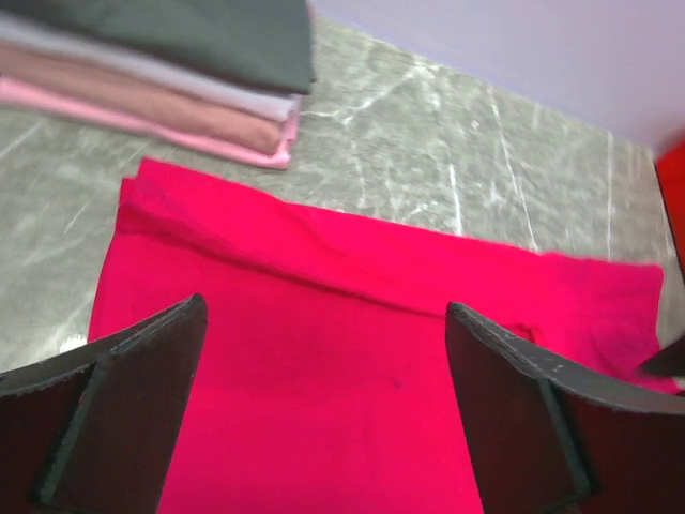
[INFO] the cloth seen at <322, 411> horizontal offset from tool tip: left by 10 millimetres
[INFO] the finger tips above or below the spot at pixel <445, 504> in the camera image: above
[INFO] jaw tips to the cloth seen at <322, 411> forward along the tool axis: 45 millimetres
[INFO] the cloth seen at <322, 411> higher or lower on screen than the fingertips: lower
